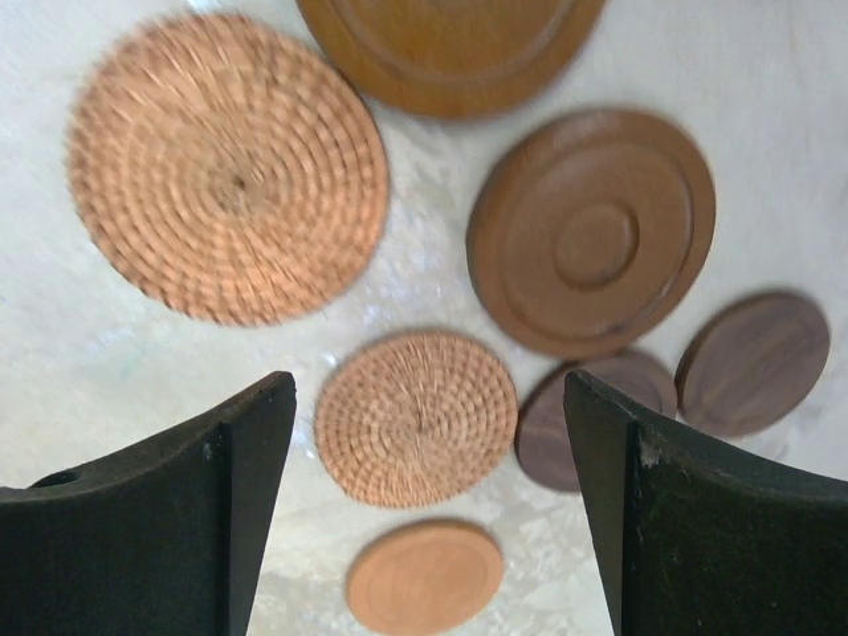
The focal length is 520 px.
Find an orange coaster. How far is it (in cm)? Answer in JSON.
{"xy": [431, 573], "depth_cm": 29.3}
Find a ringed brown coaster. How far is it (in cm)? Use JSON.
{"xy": [228, 162], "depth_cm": 17.9}
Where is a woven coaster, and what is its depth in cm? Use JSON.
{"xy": [416, 418], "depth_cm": 24.2}
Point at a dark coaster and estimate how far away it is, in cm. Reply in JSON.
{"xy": [758, 358], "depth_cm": 27.3}
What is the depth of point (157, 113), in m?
0.169
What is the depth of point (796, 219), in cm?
24.7
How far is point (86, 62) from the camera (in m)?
0.163
